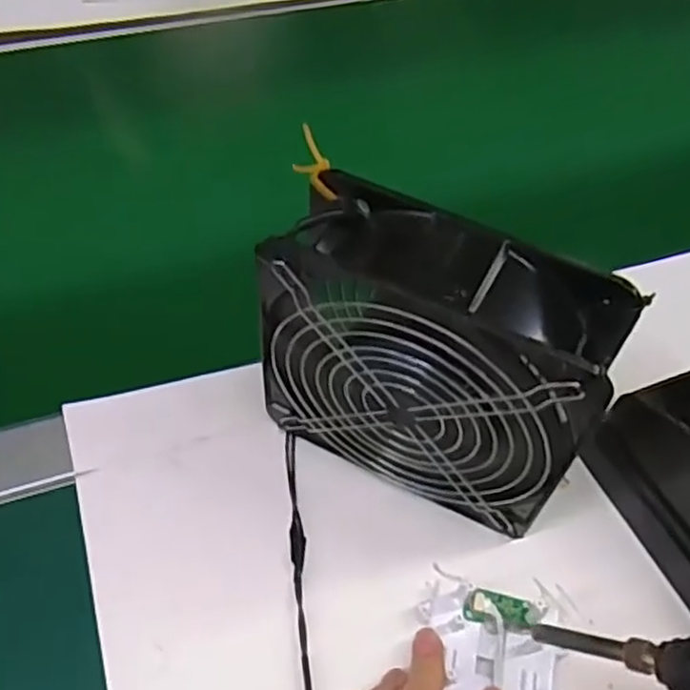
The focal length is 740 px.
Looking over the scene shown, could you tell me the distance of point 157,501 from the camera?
374mm

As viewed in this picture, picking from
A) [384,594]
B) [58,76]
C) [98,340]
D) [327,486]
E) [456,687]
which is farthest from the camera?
[98,340]

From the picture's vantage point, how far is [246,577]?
1.168ft

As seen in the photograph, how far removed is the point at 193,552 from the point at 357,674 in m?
0.097

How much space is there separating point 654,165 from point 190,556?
0.937m

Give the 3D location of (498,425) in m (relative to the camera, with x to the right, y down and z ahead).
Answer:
(0.064, 0.034, 0.307)

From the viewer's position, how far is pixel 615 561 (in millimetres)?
376

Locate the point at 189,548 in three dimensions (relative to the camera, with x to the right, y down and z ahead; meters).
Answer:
(-0.077, 0.100, 0.363)

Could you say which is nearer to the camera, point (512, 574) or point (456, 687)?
point (456, 687)

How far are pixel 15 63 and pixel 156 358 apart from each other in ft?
1.541

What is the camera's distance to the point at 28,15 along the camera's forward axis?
0.656 m

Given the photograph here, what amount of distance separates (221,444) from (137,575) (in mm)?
82

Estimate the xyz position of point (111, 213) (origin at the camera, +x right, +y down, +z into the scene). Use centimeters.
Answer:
(-35.3, -19.9, 110.8)

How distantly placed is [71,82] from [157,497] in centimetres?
82.6

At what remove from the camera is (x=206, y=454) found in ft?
1.307

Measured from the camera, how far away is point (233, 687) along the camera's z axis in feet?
1.074

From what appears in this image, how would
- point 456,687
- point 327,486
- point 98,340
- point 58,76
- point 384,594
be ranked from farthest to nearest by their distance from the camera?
point 98,340, point 58,76, point 327,486, point 384,594, point 456,687

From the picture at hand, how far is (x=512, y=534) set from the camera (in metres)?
0.375

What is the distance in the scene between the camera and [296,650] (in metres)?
0.337

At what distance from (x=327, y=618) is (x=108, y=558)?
0.110m

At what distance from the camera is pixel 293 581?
35.5 cm

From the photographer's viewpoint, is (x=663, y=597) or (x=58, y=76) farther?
(x=58, y=76)

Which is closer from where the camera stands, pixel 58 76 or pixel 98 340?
pixel 58 76
